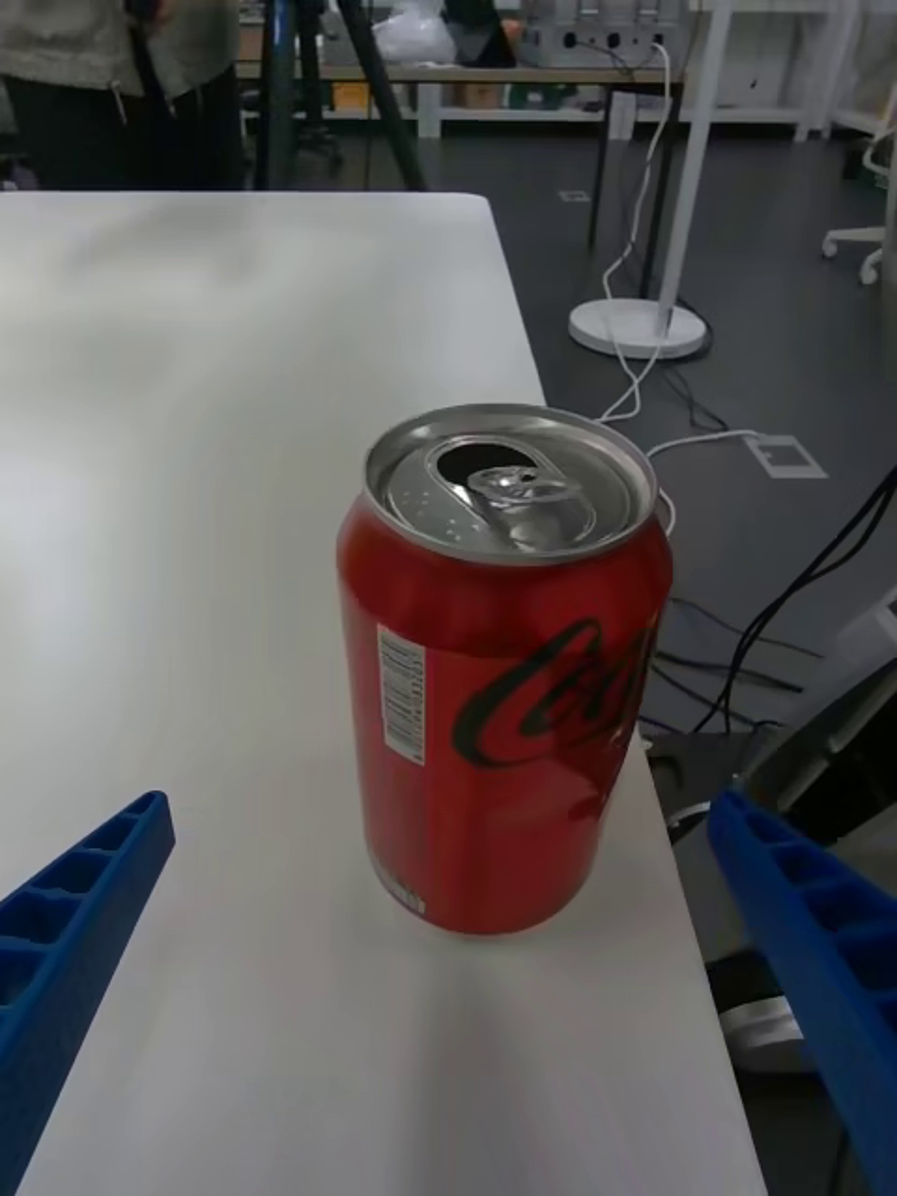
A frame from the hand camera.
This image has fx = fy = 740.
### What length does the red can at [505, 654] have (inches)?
5.0

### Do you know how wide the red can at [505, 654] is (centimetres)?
6.2

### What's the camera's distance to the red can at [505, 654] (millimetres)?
122

